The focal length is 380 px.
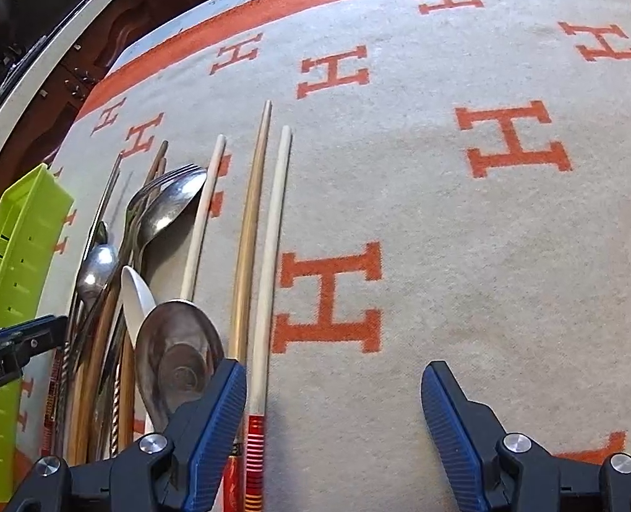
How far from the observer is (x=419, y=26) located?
21.2cm

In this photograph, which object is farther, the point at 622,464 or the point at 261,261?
the point at 261,261

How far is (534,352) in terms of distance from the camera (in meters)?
0.112

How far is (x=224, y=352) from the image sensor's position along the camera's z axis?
0.162 meters

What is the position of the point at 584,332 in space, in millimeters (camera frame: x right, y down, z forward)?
(94, 26, 106)

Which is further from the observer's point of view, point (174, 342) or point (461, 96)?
point (461, 96)

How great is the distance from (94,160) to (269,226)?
9.75 inches

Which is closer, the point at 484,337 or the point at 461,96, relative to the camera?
the point at 484,337

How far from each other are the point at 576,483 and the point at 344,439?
0.275ft

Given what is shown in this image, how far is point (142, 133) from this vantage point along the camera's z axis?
0.291 meters

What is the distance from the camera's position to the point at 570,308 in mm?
112

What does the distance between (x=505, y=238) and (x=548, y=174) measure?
3.8cm

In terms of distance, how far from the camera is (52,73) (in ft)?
1.586

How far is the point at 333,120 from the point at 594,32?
18.0cm

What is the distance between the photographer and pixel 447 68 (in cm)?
18.5

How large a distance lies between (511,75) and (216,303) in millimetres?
192

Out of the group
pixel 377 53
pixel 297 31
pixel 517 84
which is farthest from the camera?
pixel 297 31

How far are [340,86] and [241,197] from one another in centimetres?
8.9

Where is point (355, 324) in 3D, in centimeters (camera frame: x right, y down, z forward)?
(1.5, 2.6, 14.4)

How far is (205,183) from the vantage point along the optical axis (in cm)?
21.5

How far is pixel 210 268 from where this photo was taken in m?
0.187

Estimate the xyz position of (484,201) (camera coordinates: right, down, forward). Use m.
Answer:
(0.069, -0.023, 0.144)

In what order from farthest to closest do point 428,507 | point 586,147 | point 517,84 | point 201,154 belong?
1. point 201,154
2. point 517,84
3. point 586,147
4. point 428,507
